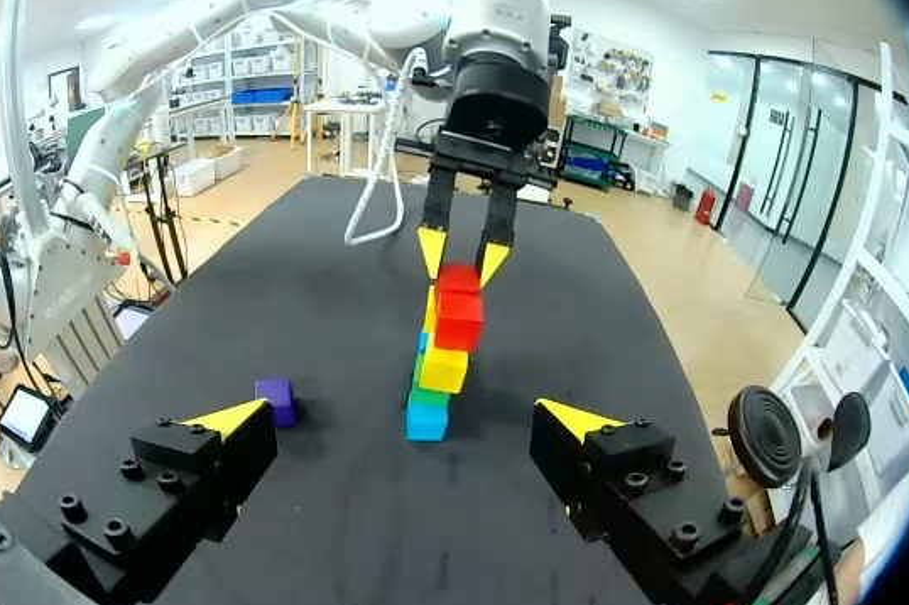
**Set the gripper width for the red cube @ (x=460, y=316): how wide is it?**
3.0 cm

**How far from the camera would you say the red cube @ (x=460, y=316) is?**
23.7 cm

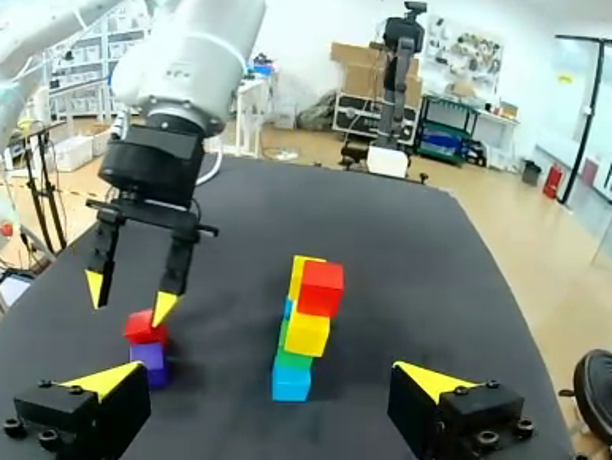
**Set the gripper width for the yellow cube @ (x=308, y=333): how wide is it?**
3.0 cm

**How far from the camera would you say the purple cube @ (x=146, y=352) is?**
27.2 cm

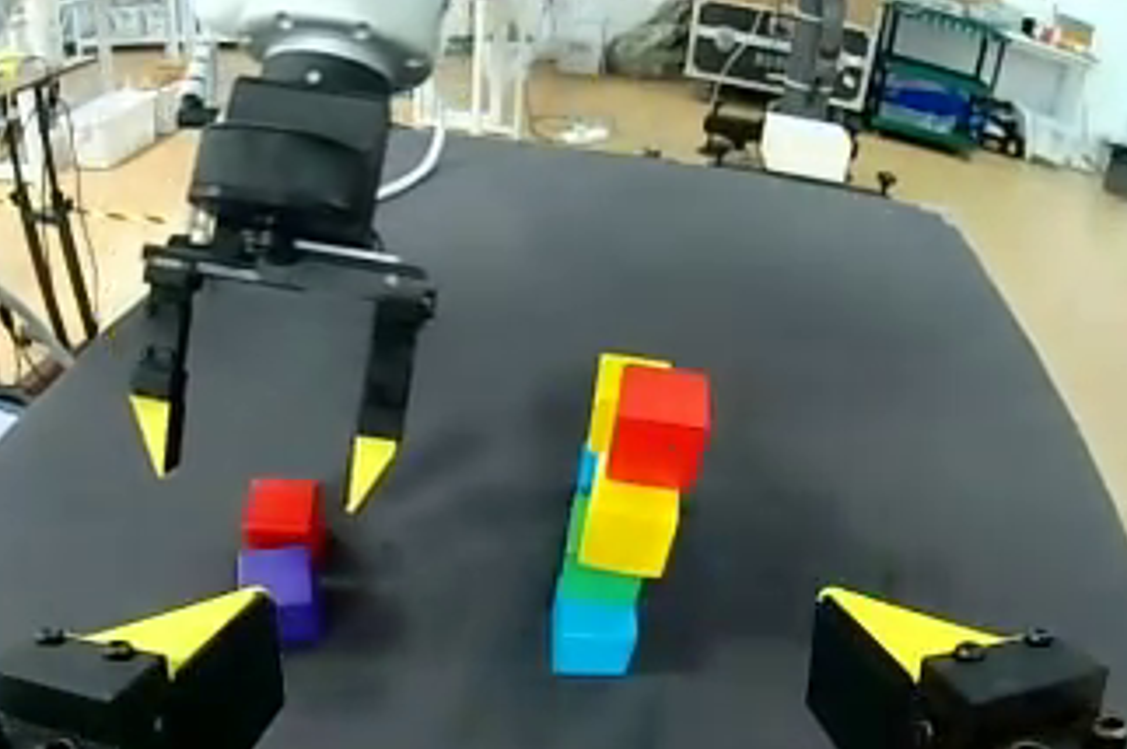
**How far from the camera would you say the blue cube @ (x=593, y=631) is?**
26.7 cm

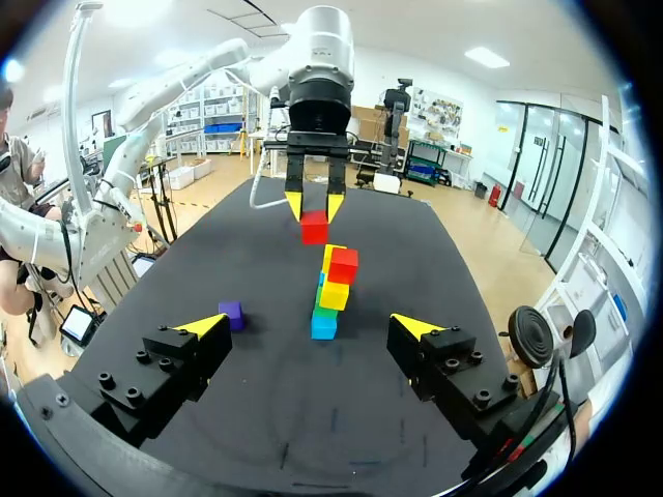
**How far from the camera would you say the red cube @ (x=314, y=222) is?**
25.3 cm

